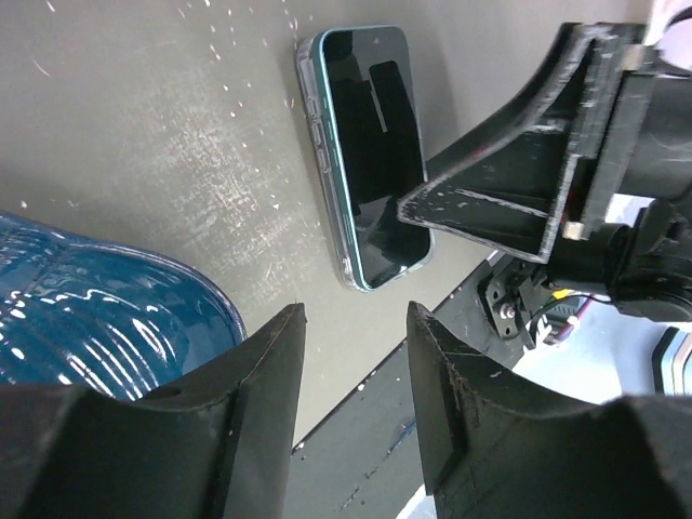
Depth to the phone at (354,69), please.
About 23.4 cm from the camera.

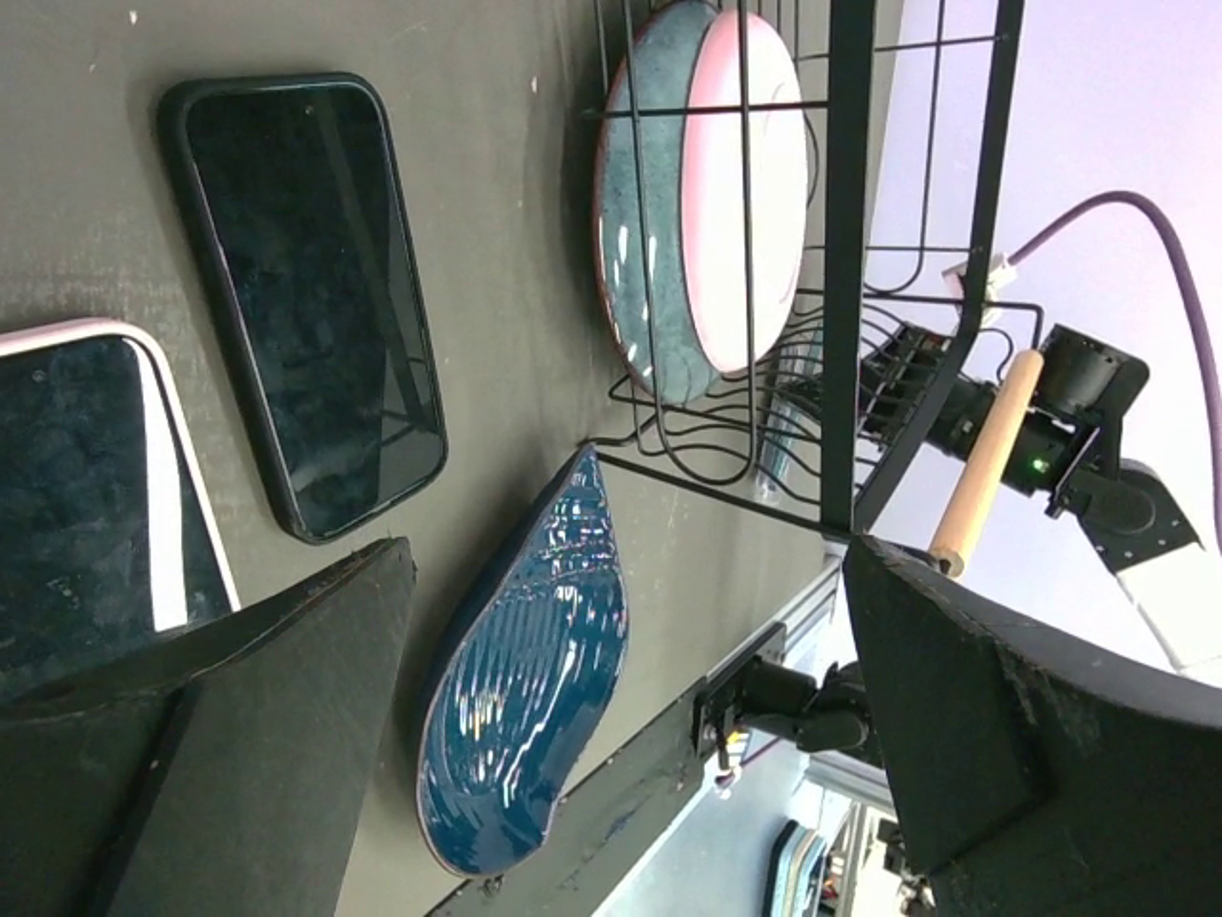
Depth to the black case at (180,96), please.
About 19.9 cm from the camera.

